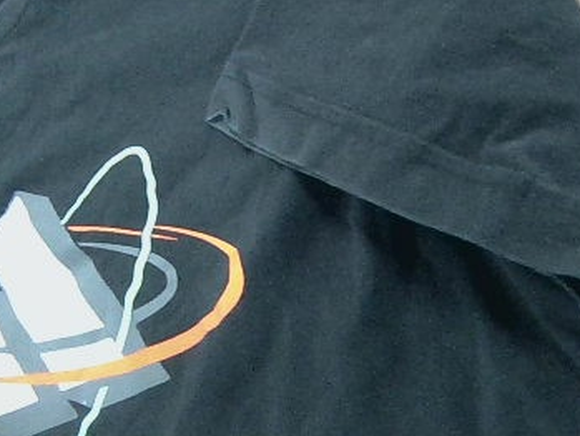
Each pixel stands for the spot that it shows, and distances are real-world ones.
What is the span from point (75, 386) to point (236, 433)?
0.283 ft

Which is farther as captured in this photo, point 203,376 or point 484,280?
point 203,376

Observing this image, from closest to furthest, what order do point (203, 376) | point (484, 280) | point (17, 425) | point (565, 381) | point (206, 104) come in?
1. point (565, 381)
2. point (484, 280)
3. point (203, 376)
4. point (206, 104)
5. point (17, 425)

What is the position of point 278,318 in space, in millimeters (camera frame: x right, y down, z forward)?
(-4, 38, 285)

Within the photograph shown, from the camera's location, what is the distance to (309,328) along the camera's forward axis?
0.911ft

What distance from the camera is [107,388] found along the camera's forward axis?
0.32 m

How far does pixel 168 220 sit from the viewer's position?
0.32m

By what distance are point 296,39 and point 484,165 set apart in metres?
0.10

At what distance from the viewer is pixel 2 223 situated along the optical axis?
37.1 centimetres

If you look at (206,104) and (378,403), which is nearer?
(378,403)

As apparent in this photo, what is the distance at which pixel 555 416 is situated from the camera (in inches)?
9.01

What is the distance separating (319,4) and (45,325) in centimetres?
18.3

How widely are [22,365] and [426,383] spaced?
7.60 inches

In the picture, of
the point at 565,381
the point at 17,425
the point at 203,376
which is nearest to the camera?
the point at 565,381

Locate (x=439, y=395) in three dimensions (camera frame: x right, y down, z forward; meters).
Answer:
(0.049, 0.058, 0.249)

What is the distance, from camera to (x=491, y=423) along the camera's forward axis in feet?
0.78

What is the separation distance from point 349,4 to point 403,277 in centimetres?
10.2

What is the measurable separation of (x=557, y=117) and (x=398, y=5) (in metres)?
0.07

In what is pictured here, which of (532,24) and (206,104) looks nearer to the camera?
(532,24)

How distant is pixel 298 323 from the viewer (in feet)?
0.92

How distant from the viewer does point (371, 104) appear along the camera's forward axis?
10.51 inches

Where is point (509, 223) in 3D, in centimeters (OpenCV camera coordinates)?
(6.4, 0.2, 22.2)

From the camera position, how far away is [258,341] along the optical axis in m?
0.29
